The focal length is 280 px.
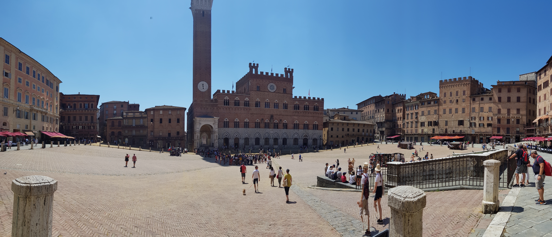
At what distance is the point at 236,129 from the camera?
189 feet

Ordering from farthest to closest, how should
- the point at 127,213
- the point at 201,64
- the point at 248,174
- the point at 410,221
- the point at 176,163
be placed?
the point at 201,64 → the point at 176,163 → the point at 248,174 → the point at 127,213 → the point at 410,221

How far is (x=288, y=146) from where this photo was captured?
61062 millimetres

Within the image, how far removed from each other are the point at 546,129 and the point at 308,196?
4210 cm

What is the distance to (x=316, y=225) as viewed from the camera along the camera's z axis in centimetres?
856

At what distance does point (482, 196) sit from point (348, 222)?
4443 millimetres

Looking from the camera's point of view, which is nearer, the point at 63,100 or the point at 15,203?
the point at 15,203

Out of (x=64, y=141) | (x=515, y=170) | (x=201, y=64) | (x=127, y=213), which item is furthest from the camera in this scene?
(x=201, y=64)

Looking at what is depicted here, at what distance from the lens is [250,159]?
34625mm

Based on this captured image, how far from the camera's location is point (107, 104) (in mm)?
74000

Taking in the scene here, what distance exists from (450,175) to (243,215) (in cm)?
1028

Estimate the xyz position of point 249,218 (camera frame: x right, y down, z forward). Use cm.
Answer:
(-86, 330, 926)

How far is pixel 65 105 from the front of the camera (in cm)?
6594

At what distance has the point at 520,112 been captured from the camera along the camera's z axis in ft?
169

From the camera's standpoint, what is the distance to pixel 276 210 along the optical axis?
407 inches

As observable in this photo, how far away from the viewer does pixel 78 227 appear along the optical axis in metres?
7.68

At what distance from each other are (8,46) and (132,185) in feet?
106

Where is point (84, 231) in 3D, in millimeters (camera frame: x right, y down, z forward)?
(-5146, 3038, 7551)

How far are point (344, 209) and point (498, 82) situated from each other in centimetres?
6086

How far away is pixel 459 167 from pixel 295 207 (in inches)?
263

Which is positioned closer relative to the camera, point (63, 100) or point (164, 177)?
point (164, 177)

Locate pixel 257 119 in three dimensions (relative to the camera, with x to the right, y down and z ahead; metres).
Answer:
(-3.91, 0.32, 59.72)

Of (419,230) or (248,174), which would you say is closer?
(419,230)
